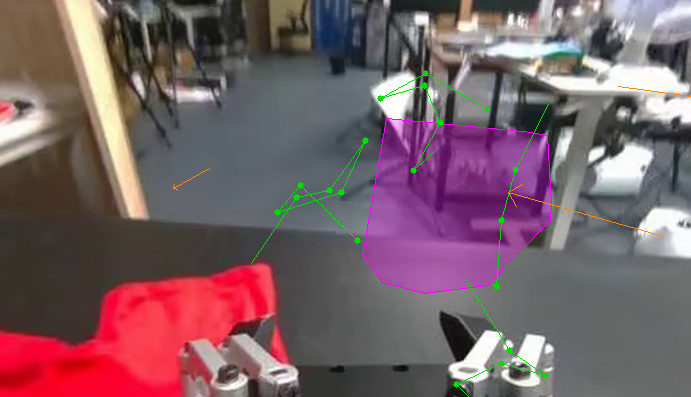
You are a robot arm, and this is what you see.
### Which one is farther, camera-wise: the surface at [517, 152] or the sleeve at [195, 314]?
surface at [517, 152]

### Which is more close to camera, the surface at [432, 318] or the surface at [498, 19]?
surface at [432, 318]

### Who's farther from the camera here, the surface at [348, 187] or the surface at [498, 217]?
surface at [348, 187]

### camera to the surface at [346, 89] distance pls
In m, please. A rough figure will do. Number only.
4.8

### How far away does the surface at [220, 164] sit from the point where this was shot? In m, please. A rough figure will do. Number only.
2.9

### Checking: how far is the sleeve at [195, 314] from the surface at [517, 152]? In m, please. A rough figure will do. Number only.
3.1

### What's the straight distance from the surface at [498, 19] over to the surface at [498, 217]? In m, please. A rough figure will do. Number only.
2.1

